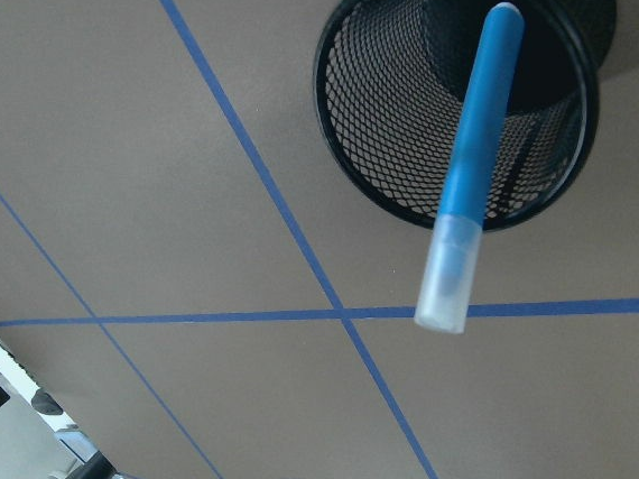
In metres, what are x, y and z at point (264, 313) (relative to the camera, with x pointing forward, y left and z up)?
(0.470, 0.050, -0.067)

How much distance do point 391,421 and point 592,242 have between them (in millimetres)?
265

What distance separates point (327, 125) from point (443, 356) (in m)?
0.244

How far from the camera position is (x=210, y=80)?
1.127 ft

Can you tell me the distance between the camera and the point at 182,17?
0.325 meters

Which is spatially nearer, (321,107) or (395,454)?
(321,107)

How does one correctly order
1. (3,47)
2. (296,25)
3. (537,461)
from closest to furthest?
(296,25) → (537,461) → (3,47)

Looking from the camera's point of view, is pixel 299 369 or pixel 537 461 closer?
pixel 537 461

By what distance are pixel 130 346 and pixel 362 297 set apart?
0.394m

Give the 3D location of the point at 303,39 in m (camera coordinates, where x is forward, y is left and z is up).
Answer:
(0.291, 0.009, 0.113)

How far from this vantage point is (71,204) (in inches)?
20.96

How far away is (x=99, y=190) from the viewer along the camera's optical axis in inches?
19.34

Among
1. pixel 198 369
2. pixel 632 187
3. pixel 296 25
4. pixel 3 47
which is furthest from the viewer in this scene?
pixel 198 369

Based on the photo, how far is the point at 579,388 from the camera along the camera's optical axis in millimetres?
335

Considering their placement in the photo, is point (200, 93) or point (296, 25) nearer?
point (296, 25)

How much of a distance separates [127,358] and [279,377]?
0.906 feet

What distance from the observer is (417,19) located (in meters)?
0.241

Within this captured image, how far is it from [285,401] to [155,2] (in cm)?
39.1

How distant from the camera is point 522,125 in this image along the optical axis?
0.245 metres

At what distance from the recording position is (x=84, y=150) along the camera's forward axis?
1.526 feet

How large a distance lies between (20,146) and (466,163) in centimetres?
48.9

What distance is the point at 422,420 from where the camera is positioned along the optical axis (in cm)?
44.1

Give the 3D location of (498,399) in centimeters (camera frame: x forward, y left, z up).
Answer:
(38.0, -13.1, -11.8)
